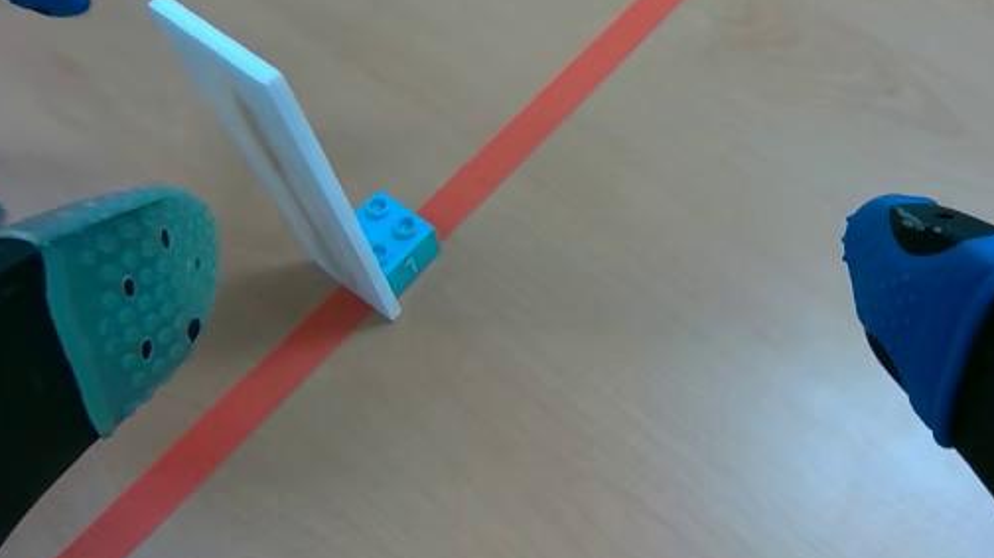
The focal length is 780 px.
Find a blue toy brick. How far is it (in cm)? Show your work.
Position in the image: (403, 239)
Opposite edges: (378, 191), (419, 272)
Size in pixels = sqrt((419 - 378)**2 + (272 - 191)**2) = 91 px
Real size ~ 3.9 cm
Distance = focal length * real size / size in pixels = 780 * 3.9 / 91 = 33.4 cm
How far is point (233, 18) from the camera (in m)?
0.411
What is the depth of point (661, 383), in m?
0.307
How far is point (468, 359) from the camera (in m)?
0.313
